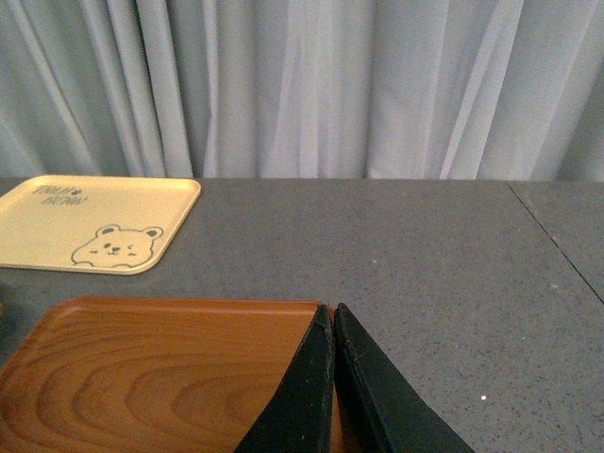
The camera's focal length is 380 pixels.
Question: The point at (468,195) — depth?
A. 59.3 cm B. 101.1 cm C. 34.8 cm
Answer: A

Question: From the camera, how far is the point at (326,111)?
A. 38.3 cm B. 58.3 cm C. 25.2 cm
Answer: B

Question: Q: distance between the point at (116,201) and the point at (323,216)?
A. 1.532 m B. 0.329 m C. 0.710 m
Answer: B

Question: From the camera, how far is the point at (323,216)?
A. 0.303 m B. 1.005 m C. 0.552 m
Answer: C

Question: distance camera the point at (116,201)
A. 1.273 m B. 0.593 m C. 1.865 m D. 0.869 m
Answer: B

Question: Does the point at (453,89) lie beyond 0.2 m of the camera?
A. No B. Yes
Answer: B

